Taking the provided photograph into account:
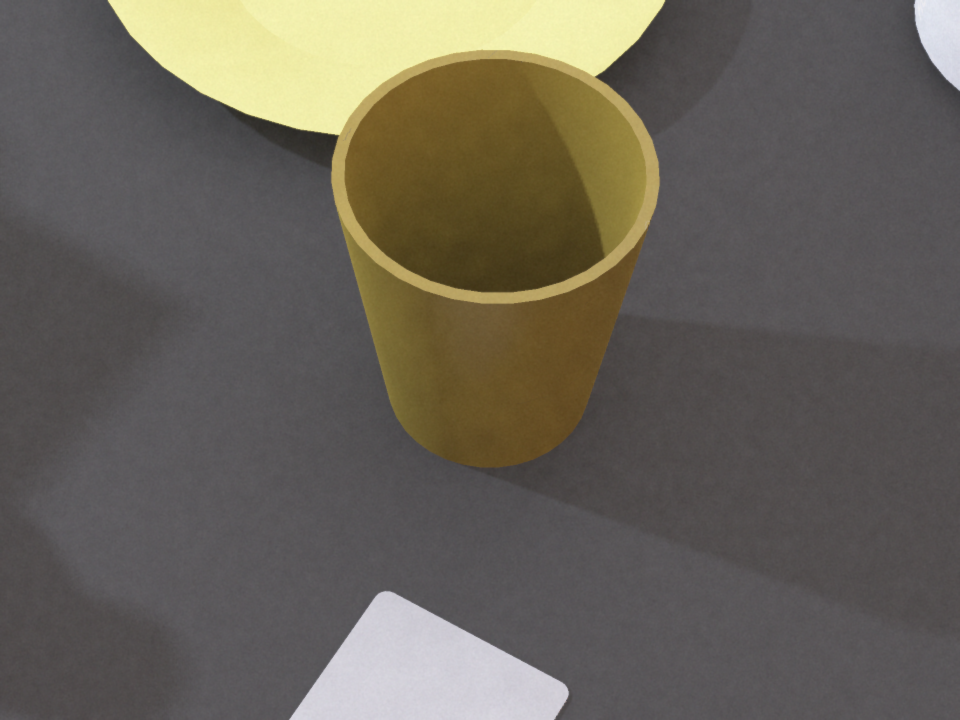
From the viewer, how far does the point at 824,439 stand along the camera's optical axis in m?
0.577

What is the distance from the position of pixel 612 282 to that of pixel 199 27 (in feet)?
0.622

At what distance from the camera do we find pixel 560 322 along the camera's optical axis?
50.7 cm

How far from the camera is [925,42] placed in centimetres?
64.6

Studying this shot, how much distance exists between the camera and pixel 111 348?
59.0cm

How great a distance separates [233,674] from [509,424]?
3.56 inches

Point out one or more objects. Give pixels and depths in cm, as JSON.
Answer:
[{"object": "cup", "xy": [493, 219], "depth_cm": 57.4}]

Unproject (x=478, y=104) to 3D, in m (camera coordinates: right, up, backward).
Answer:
(0.000, 0.063, -0.545)

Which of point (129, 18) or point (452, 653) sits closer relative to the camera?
point (452, 653)

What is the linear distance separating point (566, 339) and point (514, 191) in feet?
0.205

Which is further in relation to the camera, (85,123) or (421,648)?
(85,123)

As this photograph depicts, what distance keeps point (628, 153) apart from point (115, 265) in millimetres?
157

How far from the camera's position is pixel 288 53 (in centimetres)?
64.3

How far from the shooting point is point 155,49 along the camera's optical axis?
62.8 centimetres

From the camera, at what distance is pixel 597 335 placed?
1.739 feet

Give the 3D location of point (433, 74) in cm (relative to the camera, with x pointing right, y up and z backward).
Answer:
(-1.1, 6.8, -53.4)

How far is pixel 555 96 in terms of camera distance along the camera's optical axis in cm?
53.9

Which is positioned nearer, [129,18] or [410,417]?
[410,417]
